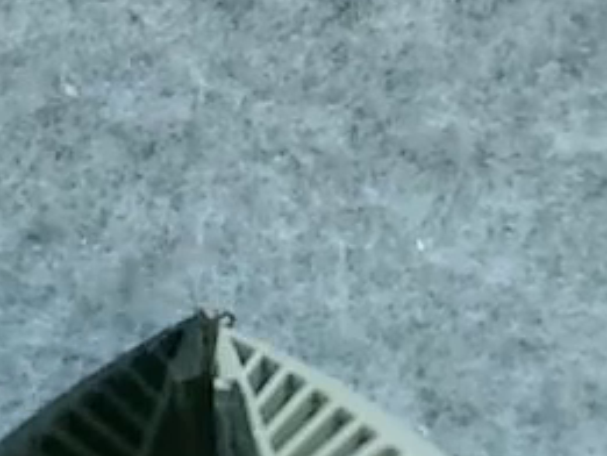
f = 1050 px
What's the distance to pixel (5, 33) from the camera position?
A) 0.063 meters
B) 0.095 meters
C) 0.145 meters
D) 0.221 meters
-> C
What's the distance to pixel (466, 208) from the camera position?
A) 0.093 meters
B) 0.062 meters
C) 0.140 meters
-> C
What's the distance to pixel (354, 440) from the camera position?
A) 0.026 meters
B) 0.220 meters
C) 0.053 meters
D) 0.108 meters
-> D
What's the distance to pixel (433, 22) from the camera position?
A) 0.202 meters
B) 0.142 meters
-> B
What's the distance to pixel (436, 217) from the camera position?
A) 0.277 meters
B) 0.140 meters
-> B
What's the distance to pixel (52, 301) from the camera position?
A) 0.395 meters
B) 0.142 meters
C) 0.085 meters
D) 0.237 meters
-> B
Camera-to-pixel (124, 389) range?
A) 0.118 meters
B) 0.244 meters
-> A
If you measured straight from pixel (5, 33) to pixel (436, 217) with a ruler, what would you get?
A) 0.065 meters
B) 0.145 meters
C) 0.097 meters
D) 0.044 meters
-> A
